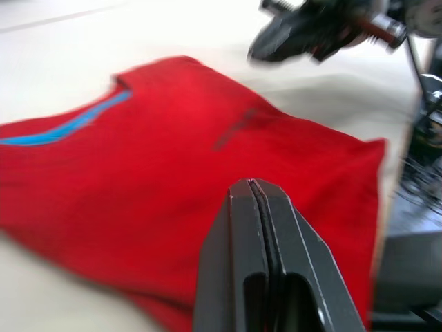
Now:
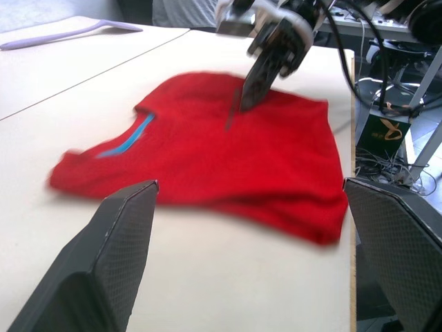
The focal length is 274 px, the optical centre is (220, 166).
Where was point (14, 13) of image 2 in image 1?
out of view
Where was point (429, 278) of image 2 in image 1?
on the gripper
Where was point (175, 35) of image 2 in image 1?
out of view
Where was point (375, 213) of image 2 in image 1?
on the gripper
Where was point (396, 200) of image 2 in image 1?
on the gripper
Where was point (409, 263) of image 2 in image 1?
on the gripper
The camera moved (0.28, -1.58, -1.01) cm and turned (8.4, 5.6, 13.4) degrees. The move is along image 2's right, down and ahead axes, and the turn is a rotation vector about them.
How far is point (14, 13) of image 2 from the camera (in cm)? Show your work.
Same point in image 1: out of view, so can't triangulate
Estimated depth ≈ 61.4 cm
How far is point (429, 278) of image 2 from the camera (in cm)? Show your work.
Same point in image 1: it moves with the camera, so can't triangulate
Estimated depth ≈ 6.0 cm
